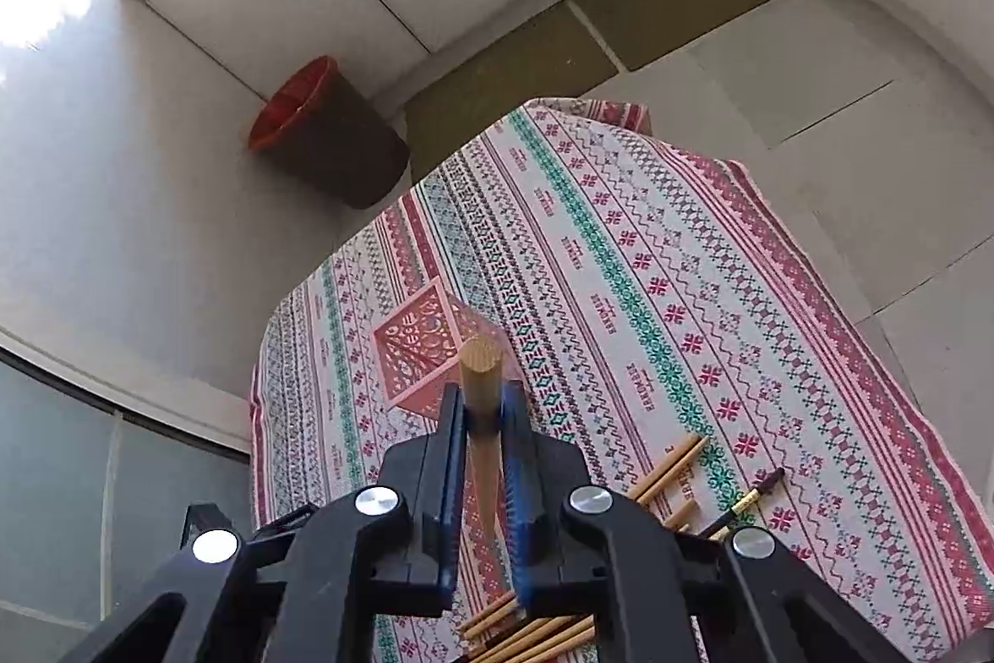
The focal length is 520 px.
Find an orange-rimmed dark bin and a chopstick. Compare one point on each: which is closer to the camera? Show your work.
Orange-rimmed dark bin: pixel (316, 128), depth ~ 98.9 cm
Chopstick: pixel (485, 616), depth ~ 33.6 cm
Depths: 33.6 < 98.9
Answer: chopstick
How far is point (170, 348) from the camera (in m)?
0.684
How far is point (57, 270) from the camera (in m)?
0.549
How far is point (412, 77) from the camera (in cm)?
124.0
